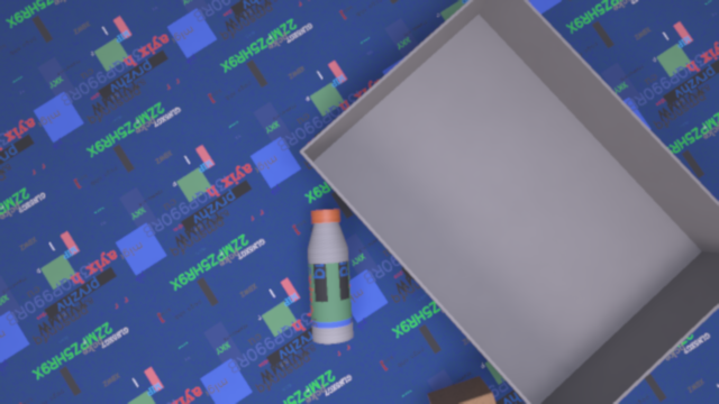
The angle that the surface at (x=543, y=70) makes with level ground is 90°.
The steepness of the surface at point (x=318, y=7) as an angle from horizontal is 0°.
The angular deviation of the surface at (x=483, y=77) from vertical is 90°.
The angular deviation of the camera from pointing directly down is 3°.
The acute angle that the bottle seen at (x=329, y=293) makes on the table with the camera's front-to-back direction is 4°.
